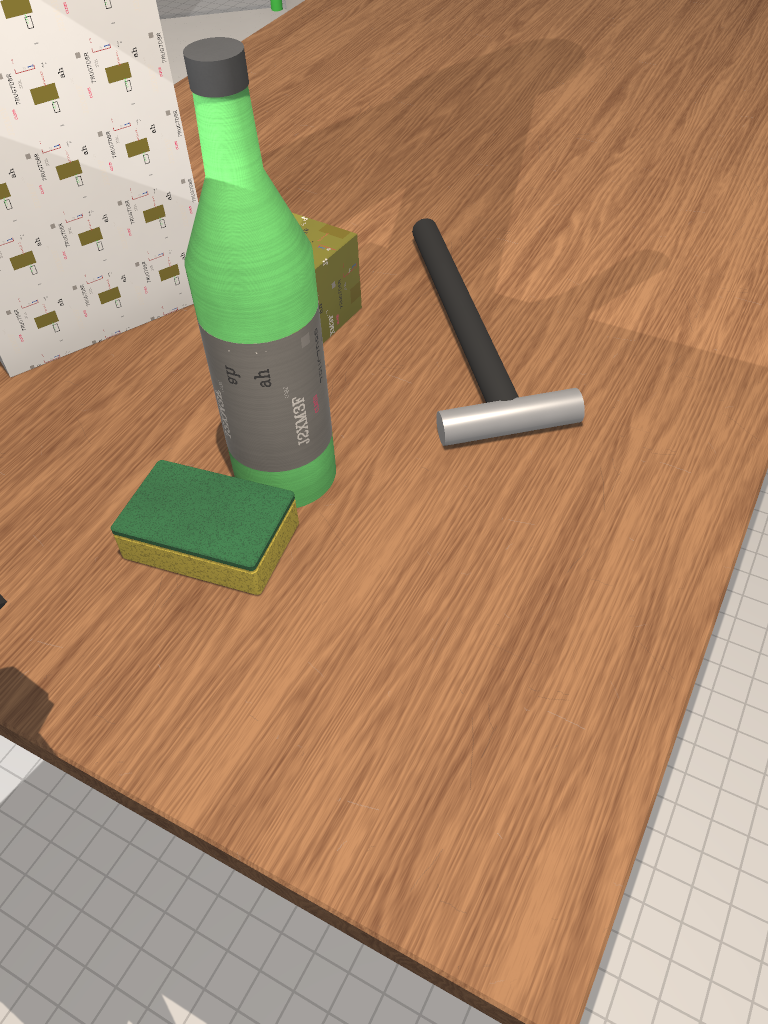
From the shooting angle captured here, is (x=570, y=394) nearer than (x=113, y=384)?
Yes

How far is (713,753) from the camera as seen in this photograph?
128.8 cm

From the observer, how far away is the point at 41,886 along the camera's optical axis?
46.95 inches

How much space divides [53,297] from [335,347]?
0.236m

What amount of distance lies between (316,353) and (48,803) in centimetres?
100.3

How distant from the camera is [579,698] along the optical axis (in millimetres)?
519

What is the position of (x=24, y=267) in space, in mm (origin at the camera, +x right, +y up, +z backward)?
(-285, 194, -683)

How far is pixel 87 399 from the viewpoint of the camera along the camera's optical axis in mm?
714

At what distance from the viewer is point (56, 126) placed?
0.632 meters

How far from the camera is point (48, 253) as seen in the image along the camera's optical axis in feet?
2.254

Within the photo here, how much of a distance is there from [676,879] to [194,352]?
0.949m

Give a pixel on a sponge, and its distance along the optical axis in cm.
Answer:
[207,526], 57.4 cm

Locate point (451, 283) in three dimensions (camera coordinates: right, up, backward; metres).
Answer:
(0.060, 0.202, -0.762)

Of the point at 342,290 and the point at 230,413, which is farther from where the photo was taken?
the point at 342,290

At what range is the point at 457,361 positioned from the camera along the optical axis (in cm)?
73.0

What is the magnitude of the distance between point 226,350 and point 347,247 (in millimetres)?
246

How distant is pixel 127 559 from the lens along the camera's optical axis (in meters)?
0.601

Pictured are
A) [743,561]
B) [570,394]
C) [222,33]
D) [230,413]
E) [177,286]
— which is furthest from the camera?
[222,33]
